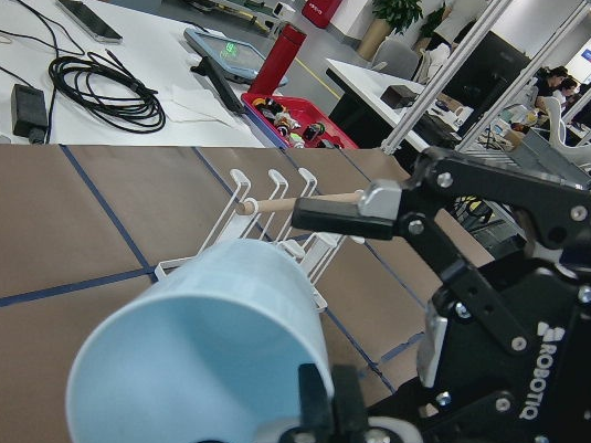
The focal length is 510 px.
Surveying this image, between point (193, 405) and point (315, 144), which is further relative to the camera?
point (315, 144)

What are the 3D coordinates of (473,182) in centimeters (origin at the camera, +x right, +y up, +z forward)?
(6.1, 1.3, 17.6)

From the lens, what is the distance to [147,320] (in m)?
0.200

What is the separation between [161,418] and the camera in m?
0.192

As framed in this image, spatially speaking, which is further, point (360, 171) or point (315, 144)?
point (315, 144)

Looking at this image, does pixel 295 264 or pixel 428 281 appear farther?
pixel 428 281

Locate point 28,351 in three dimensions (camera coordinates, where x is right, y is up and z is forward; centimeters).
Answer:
(-24.6, -12.0, 47.3)

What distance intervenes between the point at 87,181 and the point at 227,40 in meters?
1.026

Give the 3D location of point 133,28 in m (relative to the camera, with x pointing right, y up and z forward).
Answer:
(-0.424, 0.506, 1.330)

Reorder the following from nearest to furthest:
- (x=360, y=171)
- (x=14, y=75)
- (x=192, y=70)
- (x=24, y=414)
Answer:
(x=24, y=414) → (x=14, y=75) → (x=360, y=171) → (x=192, y=70)

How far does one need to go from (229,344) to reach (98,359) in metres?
0.063

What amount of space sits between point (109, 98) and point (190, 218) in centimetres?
40.4

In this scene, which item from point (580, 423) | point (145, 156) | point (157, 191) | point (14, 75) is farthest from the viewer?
point (14, 75)

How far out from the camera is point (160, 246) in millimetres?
671

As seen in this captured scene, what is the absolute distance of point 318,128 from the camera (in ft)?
4.649

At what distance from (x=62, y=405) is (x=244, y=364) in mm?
315

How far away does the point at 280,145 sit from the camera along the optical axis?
49.22 inches

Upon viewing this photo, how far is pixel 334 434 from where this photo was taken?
0.414 ft

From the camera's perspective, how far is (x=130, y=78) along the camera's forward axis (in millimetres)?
1086

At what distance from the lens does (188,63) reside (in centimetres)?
135.4

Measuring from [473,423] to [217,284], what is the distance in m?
0.111

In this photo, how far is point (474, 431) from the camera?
0.194m

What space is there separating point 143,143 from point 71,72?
20.9 centimetres
